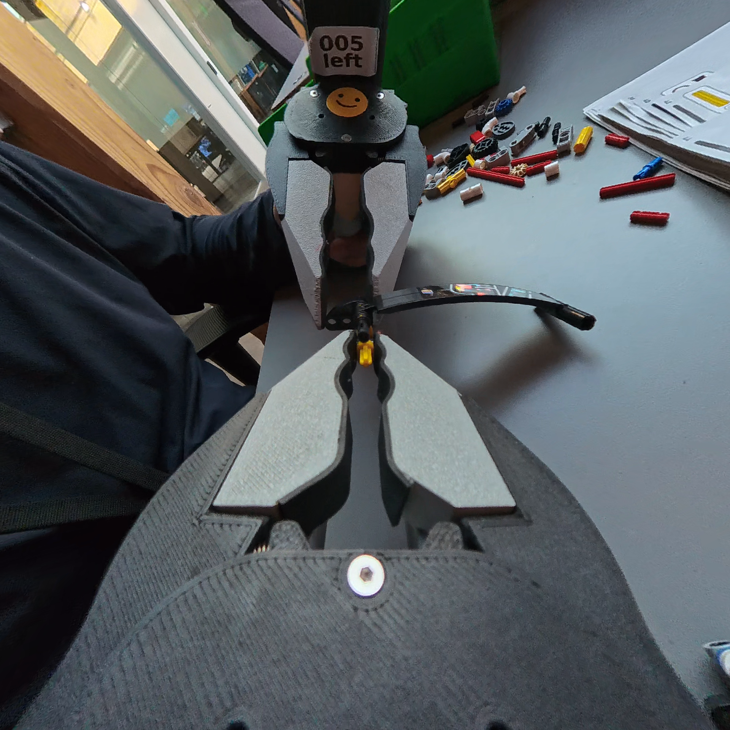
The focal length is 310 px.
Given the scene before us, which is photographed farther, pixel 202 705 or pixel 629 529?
pixel 629 529

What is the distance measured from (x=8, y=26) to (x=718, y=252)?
3.631 ft

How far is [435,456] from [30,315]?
0.30 meters

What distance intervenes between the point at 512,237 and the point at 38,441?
0.33m

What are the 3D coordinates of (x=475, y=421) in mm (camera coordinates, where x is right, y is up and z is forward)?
(31, -16, 86)

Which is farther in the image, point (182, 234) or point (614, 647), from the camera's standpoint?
point (182, 234)

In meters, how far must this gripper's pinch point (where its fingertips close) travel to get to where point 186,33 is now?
5.66

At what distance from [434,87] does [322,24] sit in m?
0.23

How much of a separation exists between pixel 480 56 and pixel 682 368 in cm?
35.0

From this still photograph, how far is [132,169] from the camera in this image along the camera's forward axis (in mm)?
691

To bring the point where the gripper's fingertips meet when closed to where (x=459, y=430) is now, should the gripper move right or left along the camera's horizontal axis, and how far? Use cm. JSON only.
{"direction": "right", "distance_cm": 2.6}

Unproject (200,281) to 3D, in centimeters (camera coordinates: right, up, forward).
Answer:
(-20.3, 10.3, 37.8)

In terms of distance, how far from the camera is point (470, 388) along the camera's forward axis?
0.17 metres

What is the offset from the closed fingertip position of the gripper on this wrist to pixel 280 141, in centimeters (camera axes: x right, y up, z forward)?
(-5.0, 12.0, 3.1)

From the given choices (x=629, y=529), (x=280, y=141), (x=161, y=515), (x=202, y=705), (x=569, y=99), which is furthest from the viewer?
(x=569, y=99)

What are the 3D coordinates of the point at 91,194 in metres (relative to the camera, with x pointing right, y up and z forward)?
(-0.271, 0.168, 0.303)

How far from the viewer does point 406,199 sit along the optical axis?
0.568 feet

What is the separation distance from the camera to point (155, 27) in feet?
10.85

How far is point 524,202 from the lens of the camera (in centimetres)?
21.3

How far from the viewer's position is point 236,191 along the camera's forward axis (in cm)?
415.5

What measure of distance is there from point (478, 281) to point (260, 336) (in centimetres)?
94.6

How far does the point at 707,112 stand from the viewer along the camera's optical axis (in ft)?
0.53

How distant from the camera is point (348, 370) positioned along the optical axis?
0.361ft

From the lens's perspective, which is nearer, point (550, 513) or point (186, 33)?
point (550, 513)

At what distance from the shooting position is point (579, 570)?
0.05 metres

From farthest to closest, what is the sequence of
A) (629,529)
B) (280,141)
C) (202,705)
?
(280,141) → (629,529) → (202,705)

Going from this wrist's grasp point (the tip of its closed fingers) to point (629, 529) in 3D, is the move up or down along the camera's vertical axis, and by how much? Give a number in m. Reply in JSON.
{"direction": "down", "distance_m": 0.072}
